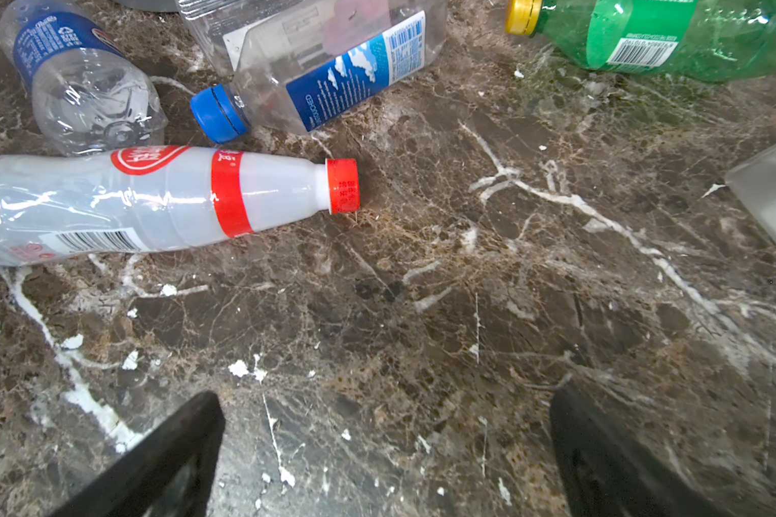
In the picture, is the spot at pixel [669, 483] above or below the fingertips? Below.
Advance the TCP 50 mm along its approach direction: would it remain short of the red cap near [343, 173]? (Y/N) Y.
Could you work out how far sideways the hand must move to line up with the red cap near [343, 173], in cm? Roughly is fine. Left 2 cm.
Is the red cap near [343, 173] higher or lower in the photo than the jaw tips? Higher.
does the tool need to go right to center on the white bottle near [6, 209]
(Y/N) N.
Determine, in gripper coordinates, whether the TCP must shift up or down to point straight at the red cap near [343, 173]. Up.
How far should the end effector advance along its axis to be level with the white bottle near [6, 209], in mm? 84 mm.
